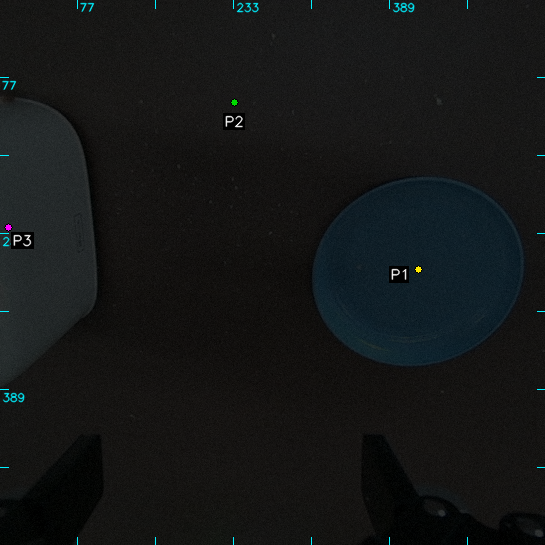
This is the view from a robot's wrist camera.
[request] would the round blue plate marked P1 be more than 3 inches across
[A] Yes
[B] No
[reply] [A] Yes
